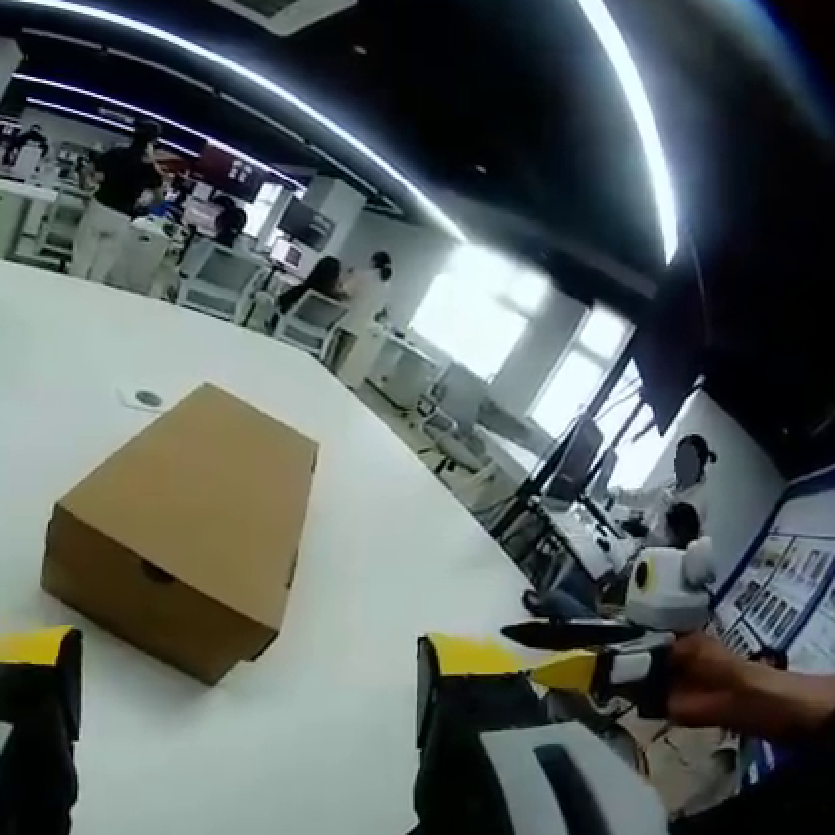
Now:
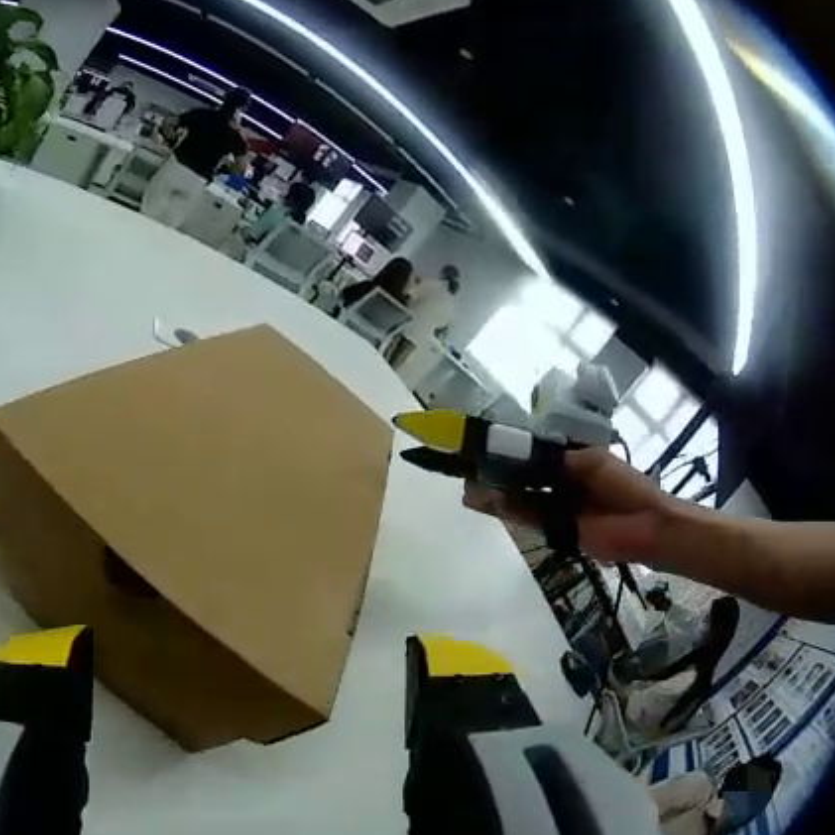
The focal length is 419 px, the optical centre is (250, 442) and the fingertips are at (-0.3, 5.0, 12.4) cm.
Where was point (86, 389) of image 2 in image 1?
[115, 472]
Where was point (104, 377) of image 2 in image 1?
[121, 459]
